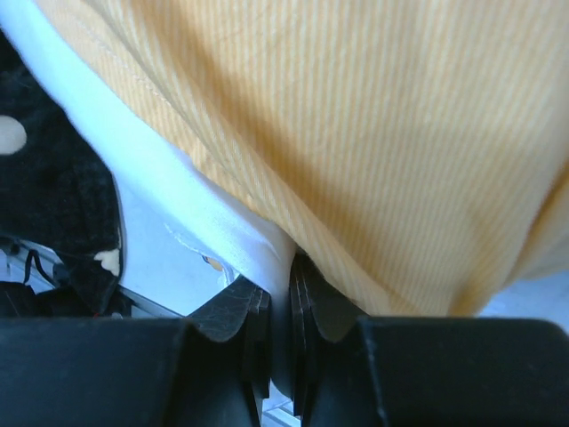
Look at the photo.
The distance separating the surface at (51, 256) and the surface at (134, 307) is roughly 20.8 cm.
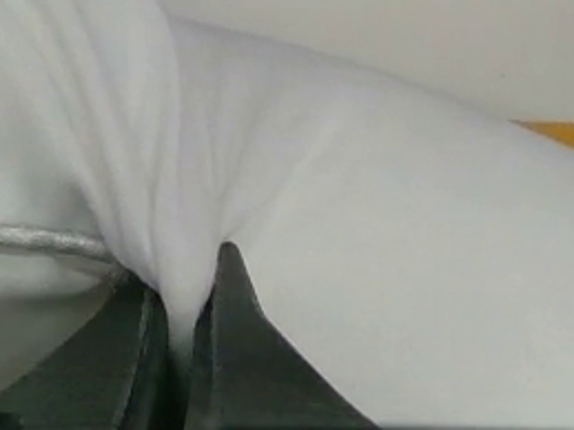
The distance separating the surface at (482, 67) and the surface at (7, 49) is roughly 55.0 cm.
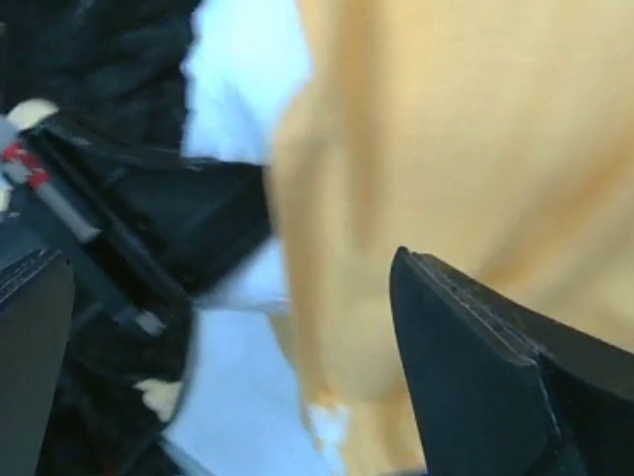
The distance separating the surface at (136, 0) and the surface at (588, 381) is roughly 46.0 cm.
